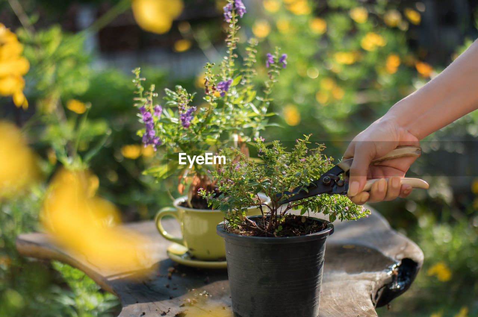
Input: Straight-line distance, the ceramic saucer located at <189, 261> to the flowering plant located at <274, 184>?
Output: 25.3 cm
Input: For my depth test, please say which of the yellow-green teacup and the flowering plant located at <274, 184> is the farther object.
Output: the yellow-green teacup
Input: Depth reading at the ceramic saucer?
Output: 96.5 cm
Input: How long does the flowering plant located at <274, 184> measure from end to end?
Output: 20.7 cm
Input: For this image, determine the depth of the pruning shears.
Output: 78.7 cm
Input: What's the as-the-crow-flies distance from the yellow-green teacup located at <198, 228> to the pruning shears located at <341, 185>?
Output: 25.3 cm
